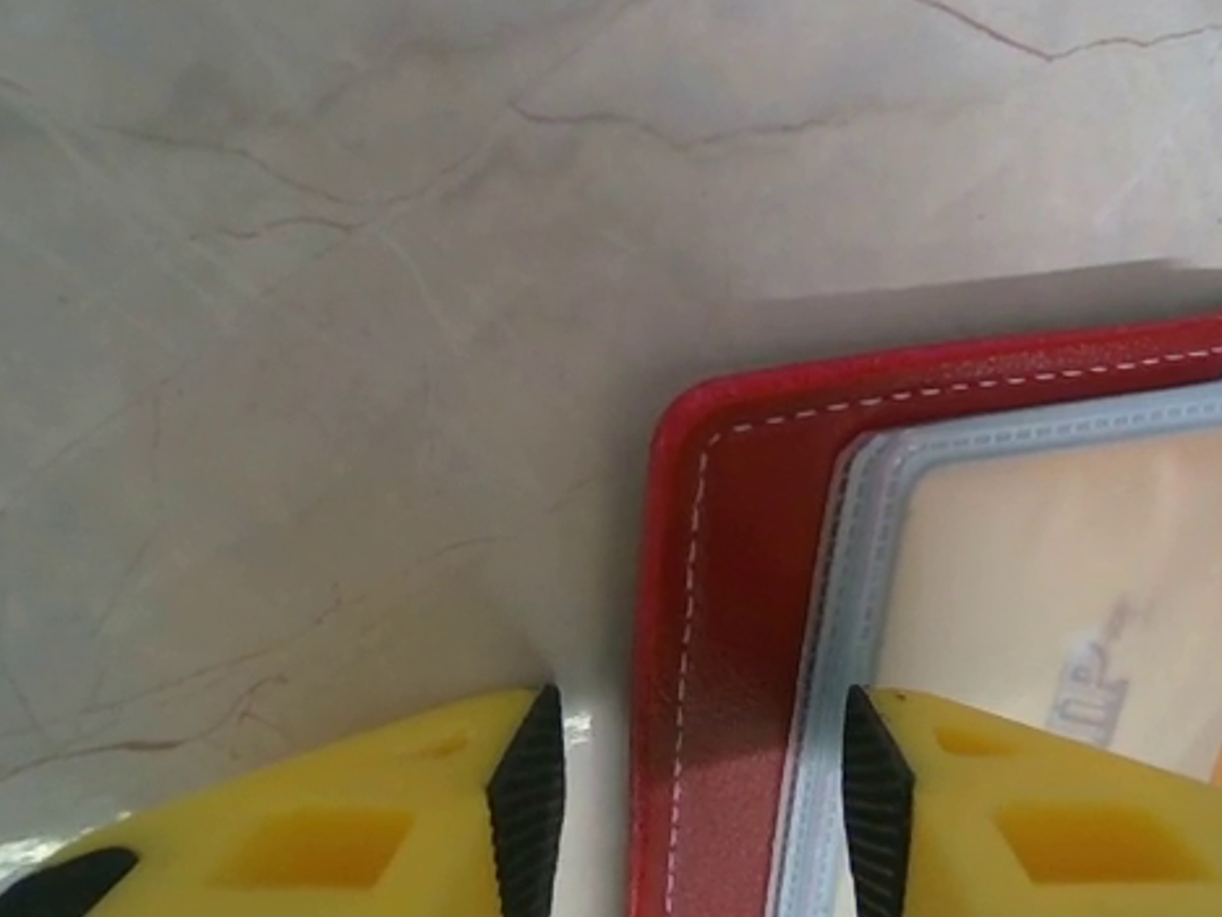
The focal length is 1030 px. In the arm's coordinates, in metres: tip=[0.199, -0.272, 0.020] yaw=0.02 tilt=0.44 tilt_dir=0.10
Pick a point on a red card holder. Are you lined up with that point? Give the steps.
Red card holder: pixel (748, 448)
Going straight down, the gripper lands at: (704, 741)
Error right in the picture ≈ 0.003 m
Error up in the picture ≈ 0.031 m
Picture right, in the arm's axes = (cos(yaw), sin(yaw)) = (cos(0.02), sin(0.02)) = (1.000, 0.020)
Picture up, in the arm's axes = (-sin(yaw), cos(yaw)) = (-0.020, 1.000)
Move = error right × picture right + error up × picture up = 0.003 × (1.000, 0.020) + 0.031 × (-0.020, 1.000) = (0.002, 0.031) m
Goal = tip + move = (0.199, -0.272) + (0.002, 0.031) = (0.201, -0.241) m
Distance to move = √(0.002² + 0.031²) = 0.031 m
Lined up (within 0.02 m)? 0.031 ≥ 0.02, so no
